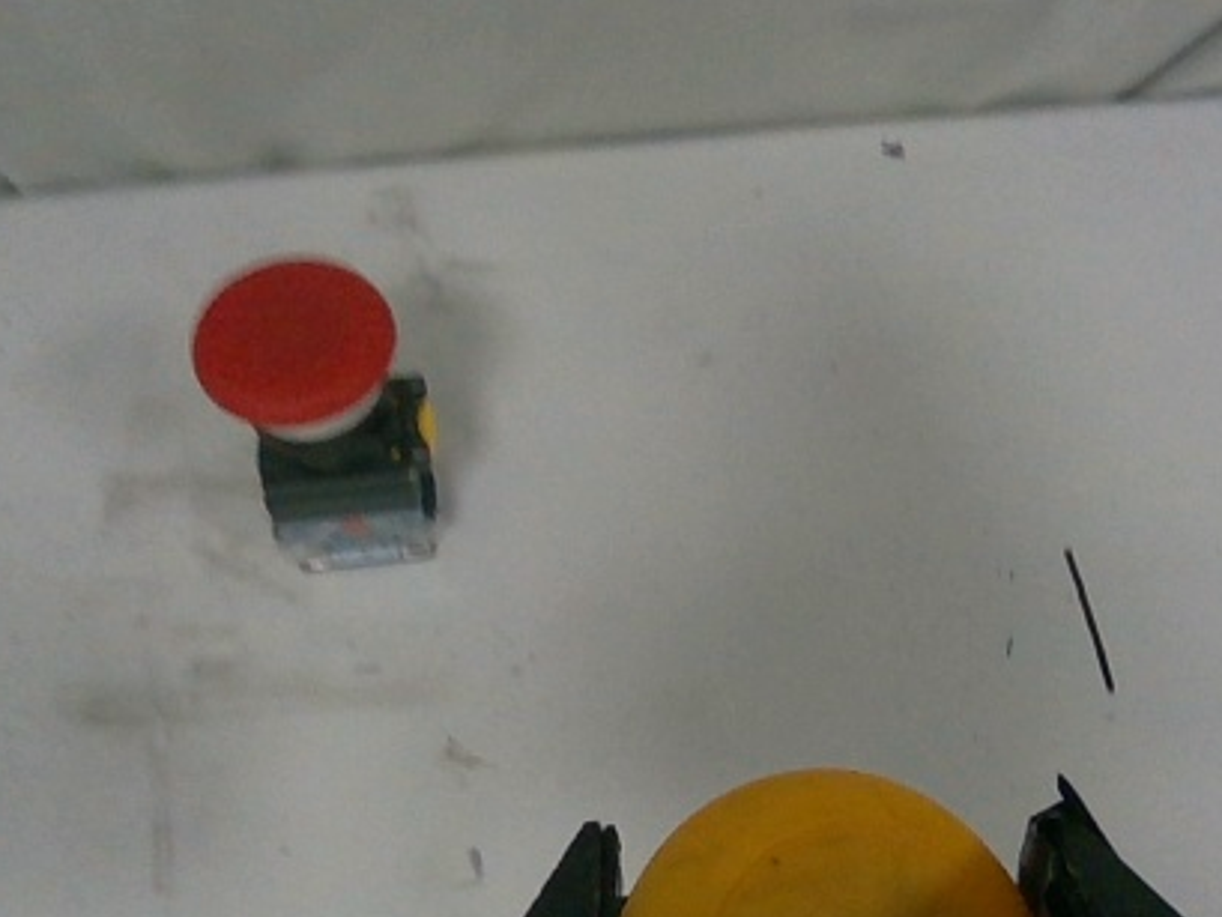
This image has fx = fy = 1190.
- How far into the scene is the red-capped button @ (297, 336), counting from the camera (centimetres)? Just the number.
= 22.3
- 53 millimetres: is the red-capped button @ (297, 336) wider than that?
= Nope.
